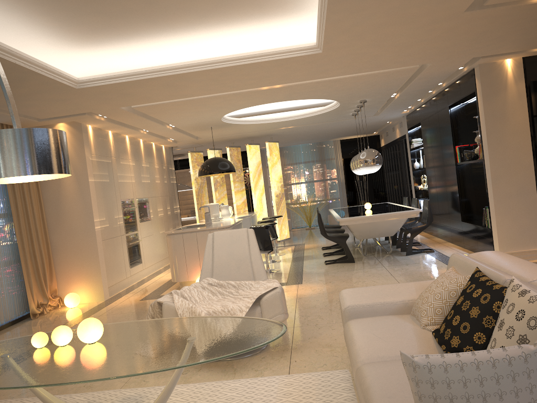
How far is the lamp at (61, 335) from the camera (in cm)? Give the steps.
Edges: (50, 335), (72, 335)
Physical size ≈ 12.8 cm
Size in the image = 72 − 50 = 22 px
Focal length ≈ 470 px
Depth = focal length × physical size / size in the image = 470 × 12.8 / 22 = 273.5 cm
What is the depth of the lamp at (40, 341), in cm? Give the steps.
Edges: (30, 340), (48, 340)
Physical size ≈ 10.4 cm
Size in the image = 48 − 30 = 18 px
Depth = focal length × physical size / size in the image = 470 × 10.4 / 18 = 271.6 cm
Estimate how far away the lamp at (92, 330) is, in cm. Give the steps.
Edges: (76, 330), (103, 330)
Physical size ≈ 15.5 cm
Size in the image = 103 − 76 = 27 px
Depth = focal length × physical size / size in the image = 470 × 15.5 / 27 = 269.8 cm
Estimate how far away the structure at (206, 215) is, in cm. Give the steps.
Edges: (203, 205), (208, 224)
Physical size ≈ 31.0 cm
Size in the image = √((208 − 203)² + (224 − 205)²) = 20 px
Depth = focal length × physical size / size in the image = 470 × 31.0 / 20 = 728.5 cm
